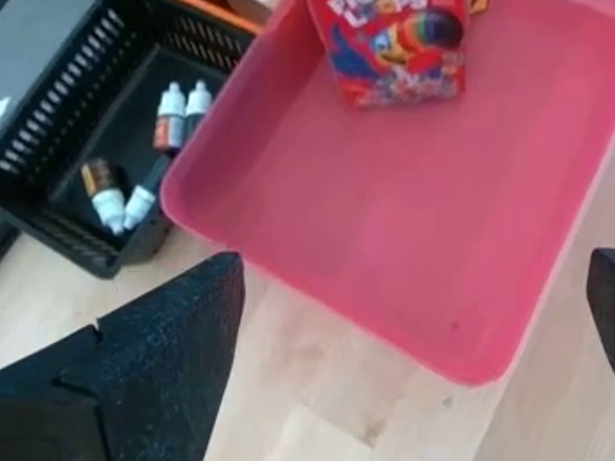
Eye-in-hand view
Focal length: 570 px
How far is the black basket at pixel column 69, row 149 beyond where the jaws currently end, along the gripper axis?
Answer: About 0.246 metres.
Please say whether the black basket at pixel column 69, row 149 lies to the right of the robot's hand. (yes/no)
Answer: No.
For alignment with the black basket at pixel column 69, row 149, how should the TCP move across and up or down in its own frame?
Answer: 0.193 metres to the left / 0.055 metres down.
